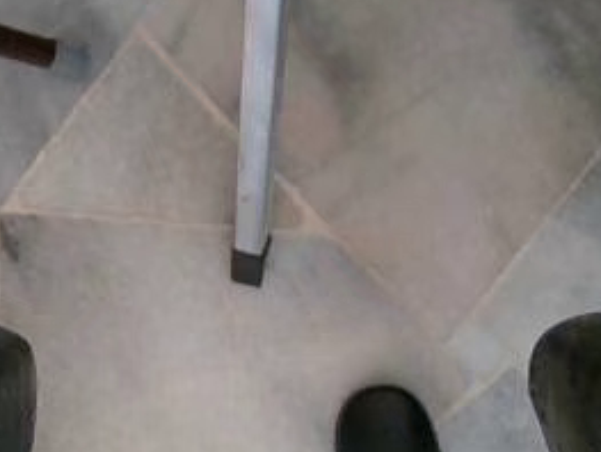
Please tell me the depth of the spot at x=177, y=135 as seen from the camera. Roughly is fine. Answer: 65 centimeters
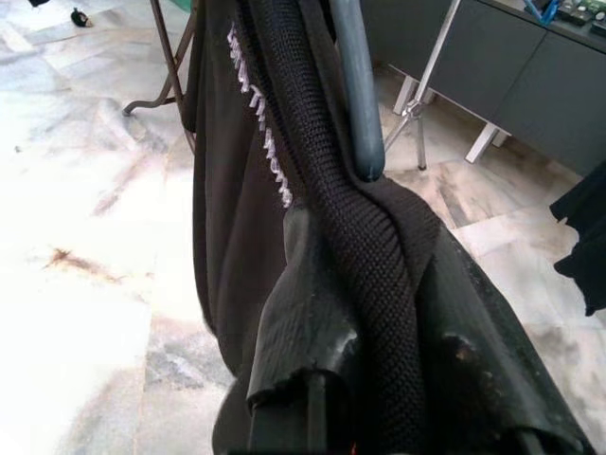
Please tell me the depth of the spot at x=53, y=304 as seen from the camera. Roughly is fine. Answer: 82 centimeters
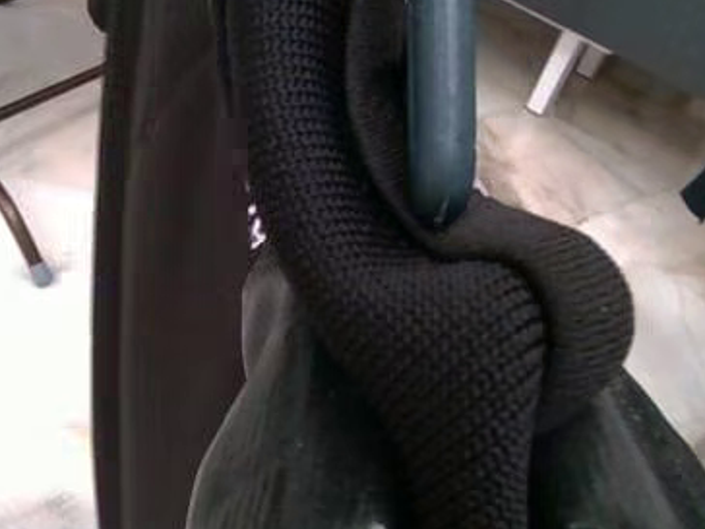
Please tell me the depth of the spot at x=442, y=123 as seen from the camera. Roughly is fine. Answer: 7 centimeters
